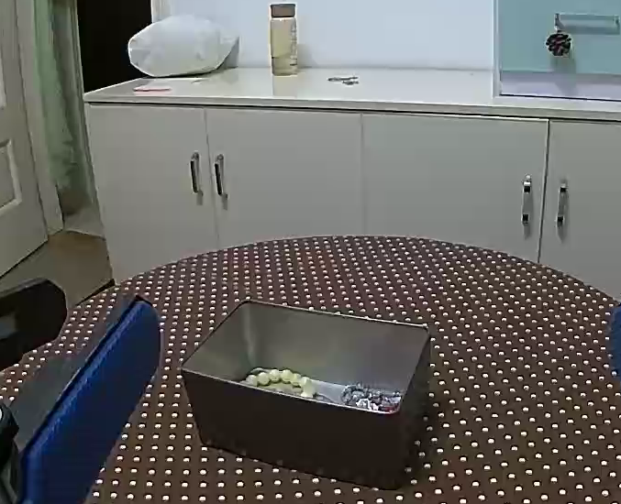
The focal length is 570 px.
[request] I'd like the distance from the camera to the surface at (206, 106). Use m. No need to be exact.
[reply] 1.24 meters.
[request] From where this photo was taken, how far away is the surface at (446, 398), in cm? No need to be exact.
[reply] 40 centimeters.
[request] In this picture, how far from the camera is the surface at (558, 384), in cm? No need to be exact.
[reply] 39 centimeters.
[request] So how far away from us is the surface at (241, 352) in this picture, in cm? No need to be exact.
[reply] 42 centimeters.
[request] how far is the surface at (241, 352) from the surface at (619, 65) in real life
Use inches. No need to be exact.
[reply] 38 inches.
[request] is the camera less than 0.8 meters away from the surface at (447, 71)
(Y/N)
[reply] N.
